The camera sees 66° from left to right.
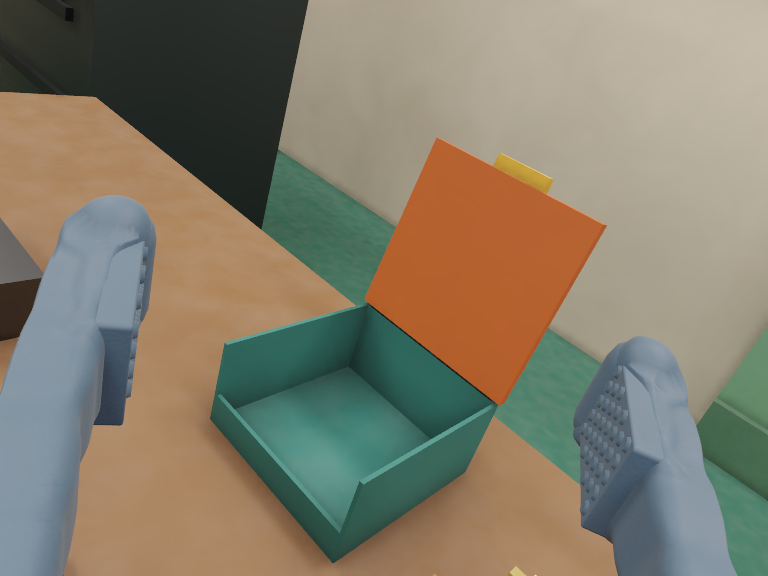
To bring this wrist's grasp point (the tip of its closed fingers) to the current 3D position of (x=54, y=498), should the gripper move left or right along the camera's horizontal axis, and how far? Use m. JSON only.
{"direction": "left", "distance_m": 0.037}

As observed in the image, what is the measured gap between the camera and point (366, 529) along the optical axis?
371 mm

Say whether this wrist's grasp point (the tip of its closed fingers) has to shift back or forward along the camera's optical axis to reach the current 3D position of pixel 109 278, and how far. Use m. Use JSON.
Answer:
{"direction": "back", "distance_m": 0.035}

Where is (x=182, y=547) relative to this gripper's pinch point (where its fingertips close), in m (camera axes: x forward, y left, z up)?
(0.207, 0.116, -0.142)

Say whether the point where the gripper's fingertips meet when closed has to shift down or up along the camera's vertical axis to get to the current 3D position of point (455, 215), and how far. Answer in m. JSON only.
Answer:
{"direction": "up", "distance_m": 0.061}

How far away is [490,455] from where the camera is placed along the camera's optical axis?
48.6cm

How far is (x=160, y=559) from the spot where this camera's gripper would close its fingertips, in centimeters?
27.4

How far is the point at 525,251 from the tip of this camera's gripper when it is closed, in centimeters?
29.1

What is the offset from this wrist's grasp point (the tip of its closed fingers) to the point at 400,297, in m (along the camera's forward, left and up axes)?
(0.339, -0.013, 0.000)

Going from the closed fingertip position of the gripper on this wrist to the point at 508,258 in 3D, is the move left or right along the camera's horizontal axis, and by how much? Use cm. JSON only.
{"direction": "right", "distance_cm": 8.7}

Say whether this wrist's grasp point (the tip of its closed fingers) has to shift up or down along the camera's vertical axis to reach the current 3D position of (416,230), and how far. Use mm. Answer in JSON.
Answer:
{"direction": "up", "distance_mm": 52}

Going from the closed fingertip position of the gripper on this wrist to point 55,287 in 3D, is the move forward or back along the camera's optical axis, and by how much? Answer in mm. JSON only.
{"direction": "back", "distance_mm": 39}

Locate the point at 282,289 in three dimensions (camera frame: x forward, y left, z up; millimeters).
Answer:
(615, 105, -2)

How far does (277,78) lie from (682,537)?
1.539 metres

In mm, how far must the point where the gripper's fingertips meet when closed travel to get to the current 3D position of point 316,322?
327

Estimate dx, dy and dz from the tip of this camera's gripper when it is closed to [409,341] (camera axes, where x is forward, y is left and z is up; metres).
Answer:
(0.337, -0.021, -0.035)

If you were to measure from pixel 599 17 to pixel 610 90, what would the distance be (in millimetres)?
244

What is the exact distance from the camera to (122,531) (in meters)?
0.340

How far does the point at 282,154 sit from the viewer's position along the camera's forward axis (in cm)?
319.6

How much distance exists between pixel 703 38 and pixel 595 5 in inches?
14.82
